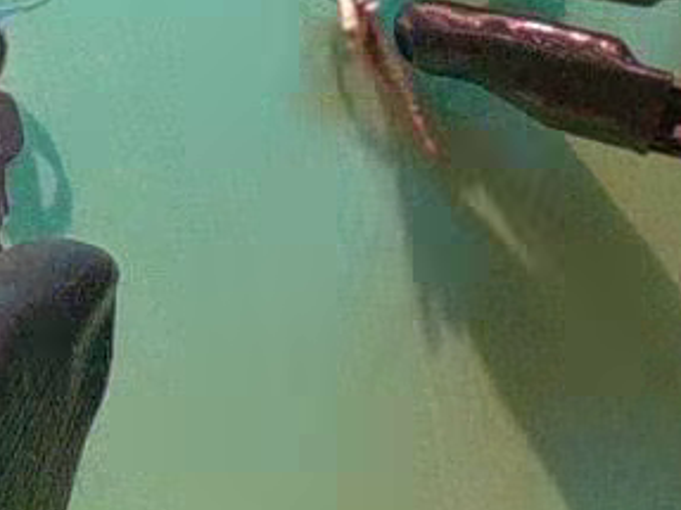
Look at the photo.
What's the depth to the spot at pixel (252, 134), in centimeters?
Depth: 22.0 cm.

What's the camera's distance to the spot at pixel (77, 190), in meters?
Around 0.212 m.

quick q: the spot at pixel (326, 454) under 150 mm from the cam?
no

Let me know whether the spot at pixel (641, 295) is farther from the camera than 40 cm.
no

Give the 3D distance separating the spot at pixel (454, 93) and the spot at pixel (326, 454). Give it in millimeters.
Just about 96 mm.

